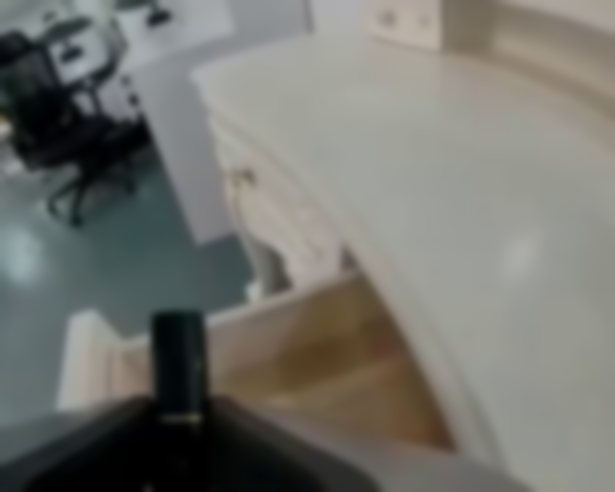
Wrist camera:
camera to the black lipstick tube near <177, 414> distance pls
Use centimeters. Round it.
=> 10
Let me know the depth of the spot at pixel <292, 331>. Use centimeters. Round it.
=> 23
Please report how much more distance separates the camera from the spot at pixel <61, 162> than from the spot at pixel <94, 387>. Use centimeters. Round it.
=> 106
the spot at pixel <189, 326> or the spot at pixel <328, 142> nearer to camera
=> spot at pixel <189, 326>
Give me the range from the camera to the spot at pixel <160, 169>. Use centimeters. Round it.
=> 178
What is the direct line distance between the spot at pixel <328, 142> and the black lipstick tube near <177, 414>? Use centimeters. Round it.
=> 21
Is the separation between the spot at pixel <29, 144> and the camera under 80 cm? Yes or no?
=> No.
